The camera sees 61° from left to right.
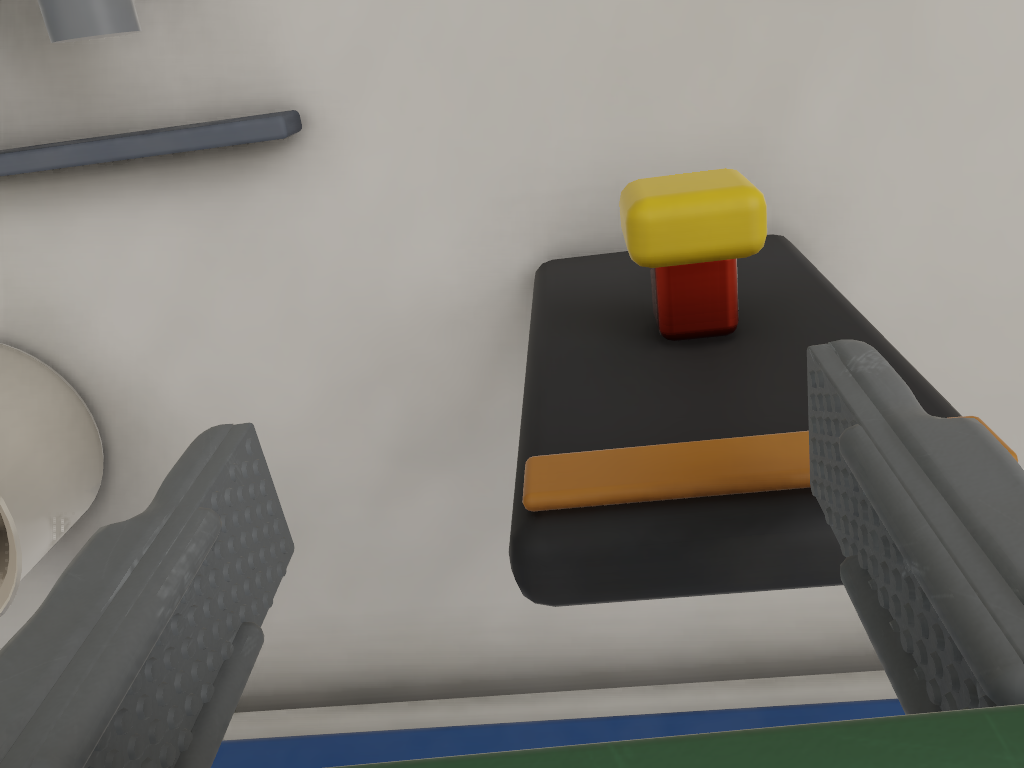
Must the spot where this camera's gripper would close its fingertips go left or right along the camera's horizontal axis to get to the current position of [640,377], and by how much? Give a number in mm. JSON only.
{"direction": "right", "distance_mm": 29}

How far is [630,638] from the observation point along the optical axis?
0.42 meters

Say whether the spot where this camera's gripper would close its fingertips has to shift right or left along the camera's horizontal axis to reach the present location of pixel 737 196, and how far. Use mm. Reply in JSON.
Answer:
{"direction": "right", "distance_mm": 53}

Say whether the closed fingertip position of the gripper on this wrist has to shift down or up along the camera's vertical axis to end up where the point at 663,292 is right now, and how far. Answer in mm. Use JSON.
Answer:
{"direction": "up", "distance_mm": 37}

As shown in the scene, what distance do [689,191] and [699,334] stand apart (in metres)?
0.04

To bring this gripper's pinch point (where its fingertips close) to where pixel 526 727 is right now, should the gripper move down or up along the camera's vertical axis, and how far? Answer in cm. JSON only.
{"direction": "down", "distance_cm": 13.3}

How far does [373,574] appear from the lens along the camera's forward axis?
409 millimetres

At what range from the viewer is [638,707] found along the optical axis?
1.283 ft

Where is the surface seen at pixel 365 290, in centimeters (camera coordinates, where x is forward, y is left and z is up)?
(35.3, 6.0, 3.8)

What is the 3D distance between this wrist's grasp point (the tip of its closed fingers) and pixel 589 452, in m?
0.03

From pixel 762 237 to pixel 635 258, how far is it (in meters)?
0.03

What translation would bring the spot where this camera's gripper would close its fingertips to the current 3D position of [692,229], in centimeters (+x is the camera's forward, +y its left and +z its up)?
(6.4, -4.2, 5.1)

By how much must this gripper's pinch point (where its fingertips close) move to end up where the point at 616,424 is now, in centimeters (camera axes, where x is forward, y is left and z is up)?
(4.5, -2.0, 0.3)

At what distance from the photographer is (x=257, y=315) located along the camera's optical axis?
1.179 ft

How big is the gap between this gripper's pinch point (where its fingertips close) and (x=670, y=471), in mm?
31

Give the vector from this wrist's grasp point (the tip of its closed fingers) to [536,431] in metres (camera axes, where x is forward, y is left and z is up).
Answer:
(0.049, -0.002, 0.001)

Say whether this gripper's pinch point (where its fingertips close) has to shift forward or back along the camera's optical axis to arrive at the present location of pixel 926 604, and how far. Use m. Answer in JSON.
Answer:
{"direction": "back", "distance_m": 0.054}

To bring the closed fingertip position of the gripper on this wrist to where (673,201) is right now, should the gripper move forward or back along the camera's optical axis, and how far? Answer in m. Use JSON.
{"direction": "forward", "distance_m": 0.064}

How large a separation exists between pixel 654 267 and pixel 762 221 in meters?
0.03

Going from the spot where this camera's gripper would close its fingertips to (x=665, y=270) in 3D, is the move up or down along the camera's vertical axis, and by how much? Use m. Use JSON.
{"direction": "up", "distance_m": 0.043}
